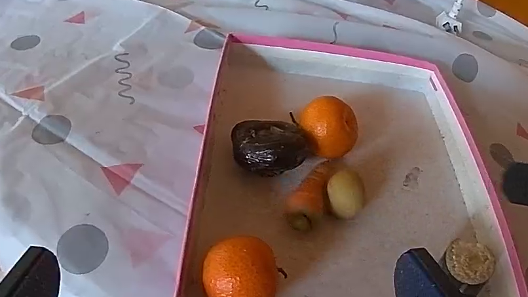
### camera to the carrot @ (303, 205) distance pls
Around 21.7 centimetres

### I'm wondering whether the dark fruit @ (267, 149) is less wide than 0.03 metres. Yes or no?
No

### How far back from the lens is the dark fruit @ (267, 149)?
Around 23.1 centimetres

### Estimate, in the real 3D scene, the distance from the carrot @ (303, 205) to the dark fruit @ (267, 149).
Around 3.9 centimetres

